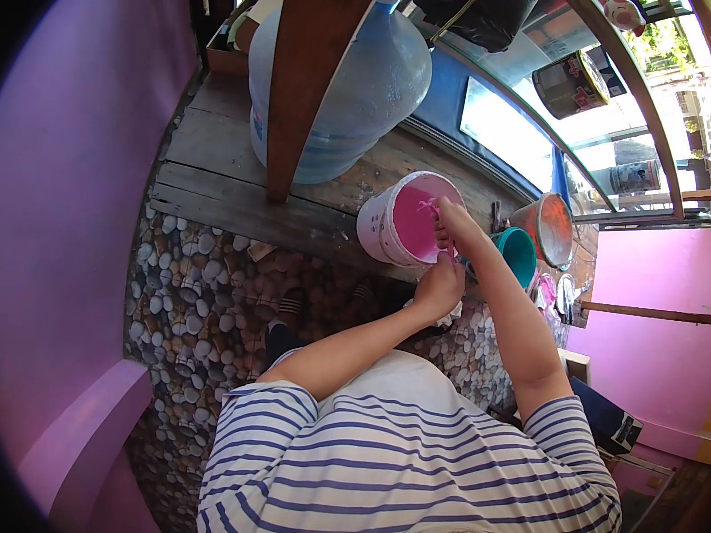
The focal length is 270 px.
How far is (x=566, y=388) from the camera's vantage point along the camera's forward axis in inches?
10.64

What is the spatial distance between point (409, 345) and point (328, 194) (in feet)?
3.796

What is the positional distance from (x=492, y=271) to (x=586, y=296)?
1.210 meters

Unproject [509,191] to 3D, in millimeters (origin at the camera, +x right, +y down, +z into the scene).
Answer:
(512, -256, 788)

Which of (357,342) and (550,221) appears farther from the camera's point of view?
(550,221)

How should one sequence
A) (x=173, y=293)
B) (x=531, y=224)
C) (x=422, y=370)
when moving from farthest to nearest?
(x=173, y=293), (x=531, y=224), (x=422, y=370)

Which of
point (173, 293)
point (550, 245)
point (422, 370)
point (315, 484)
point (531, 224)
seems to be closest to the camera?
point (315, 484)

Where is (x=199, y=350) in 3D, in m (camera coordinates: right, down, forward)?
(-0.815, 0.428, 1.193)

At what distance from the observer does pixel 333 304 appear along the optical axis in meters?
1.346

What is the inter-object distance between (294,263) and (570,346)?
2574 millimetres

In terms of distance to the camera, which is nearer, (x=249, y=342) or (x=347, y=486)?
(x=347, y=486)

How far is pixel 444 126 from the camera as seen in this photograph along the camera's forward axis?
684 mm

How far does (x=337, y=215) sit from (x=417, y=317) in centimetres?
34.6

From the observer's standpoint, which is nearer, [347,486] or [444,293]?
[347,486]

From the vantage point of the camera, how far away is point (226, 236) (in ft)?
3.918

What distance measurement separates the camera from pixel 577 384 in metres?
1.360

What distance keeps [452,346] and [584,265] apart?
957 millimetres

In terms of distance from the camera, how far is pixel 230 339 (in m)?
1.255

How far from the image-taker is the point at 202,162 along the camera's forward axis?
51.6 cm

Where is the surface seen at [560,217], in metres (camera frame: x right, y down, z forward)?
(0.721, -0.177, 0.755)

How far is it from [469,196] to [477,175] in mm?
83

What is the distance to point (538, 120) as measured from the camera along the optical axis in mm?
473

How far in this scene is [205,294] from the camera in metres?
1.177
